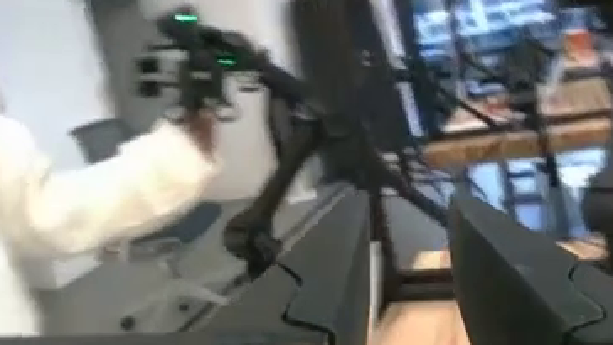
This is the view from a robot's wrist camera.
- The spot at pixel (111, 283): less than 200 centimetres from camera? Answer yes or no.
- No
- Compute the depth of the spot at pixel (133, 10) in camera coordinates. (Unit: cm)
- It's roughly 520.9 centimetres from the lens.
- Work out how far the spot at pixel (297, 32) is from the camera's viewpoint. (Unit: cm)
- Estimated at 526.6 centimetres.
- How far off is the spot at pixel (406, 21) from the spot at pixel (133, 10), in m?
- My estimate is 2.619 metres.
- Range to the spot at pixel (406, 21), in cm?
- It's roughly 416.2 centimetres from the lens.
